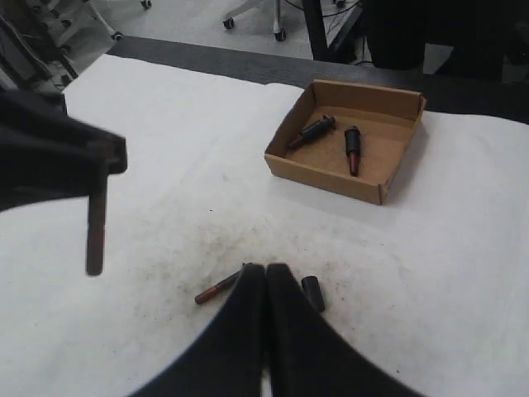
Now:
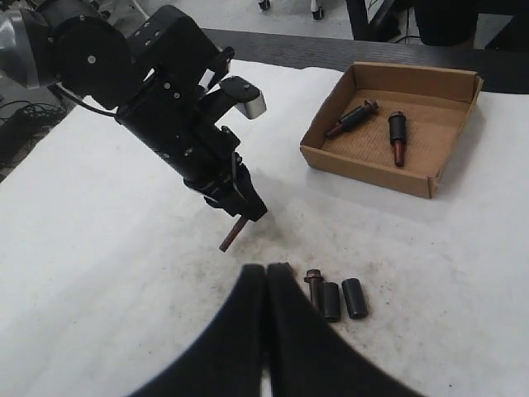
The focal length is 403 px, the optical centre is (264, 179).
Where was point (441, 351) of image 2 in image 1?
[389, 339]
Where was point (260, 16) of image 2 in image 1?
[225, 34]
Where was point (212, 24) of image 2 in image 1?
[180, 38]
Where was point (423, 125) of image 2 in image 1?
[375, 139]
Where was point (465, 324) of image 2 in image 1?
[410, 315]
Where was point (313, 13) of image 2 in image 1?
[275, 34]
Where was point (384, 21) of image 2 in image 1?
[342, 45]
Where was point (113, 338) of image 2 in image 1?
[75, 340]
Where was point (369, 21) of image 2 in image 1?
[328, 45]
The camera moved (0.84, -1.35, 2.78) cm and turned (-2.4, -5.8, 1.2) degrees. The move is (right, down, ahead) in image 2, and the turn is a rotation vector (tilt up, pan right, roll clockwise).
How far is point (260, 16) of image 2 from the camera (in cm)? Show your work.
Match in image 1: (225, 34)
Lens distortion: small
Corrected for the turn = (225, 34) rotated by (2.4, 5.8, -1.2) degrees = (262, 16)
Shift in x = 262 − 260 = 2 px, too small to triangulate
Depth by eye ≈ 214.6 cm
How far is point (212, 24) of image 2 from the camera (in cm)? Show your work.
Match in image 1: (180, 38)
Lens distortion: small
Corrected for the turn = (180, 38) rotated by (2.4, 5.8, -1.2) degrees = (218, 23)
Shift in x = 218 − 212 = 6 px, too small to triangulate
Depth by eye ≈ 227.6 cm
